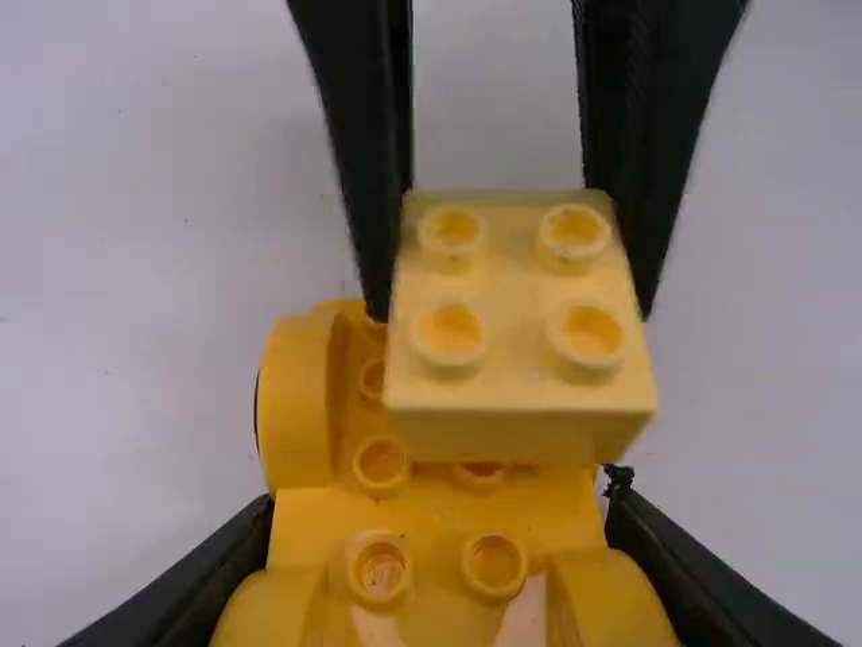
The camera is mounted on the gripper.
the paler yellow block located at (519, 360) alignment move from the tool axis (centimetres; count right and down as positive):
[0.9, -4.1]
